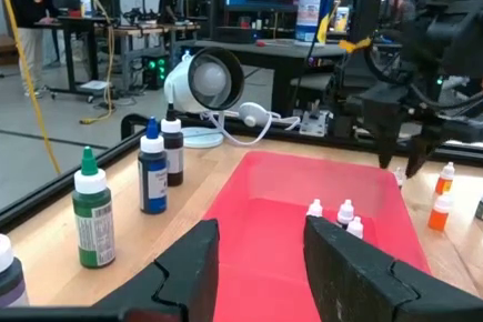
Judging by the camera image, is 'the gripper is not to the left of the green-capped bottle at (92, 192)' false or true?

True

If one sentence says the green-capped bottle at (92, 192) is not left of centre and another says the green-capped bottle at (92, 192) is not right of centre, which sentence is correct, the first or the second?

The second

